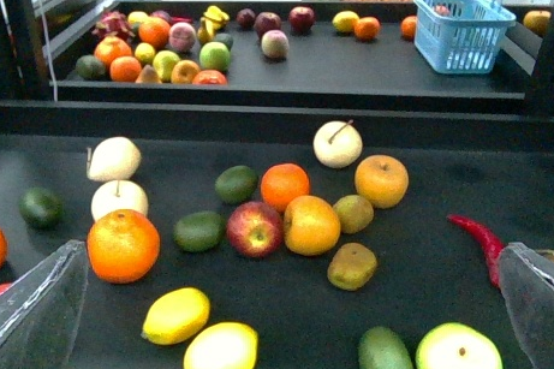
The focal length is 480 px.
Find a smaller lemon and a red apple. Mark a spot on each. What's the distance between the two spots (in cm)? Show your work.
Smaller lemon: at (176, 314), depth ≈ 56.0 cm
Red apple: at (254, 228), depth ≈ 68.6 cm
Offset in the image plane ≈ 12.2 cm
Depth offset = 68.6 − 56.0 = 12.6 cm
Total distance = √(offset in the image plane² + depth offset²) = √(12.2² + 12.6²) = 17.5 cm
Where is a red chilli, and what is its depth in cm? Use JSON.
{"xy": [481, 240], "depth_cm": 72.0}
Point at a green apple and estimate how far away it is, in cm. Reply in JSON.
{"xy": [458, 365], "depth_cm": 48.2}
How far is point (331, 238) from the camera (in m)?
0.687
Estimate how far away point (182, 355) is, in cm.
56.2
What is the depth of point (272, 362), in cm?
55.7
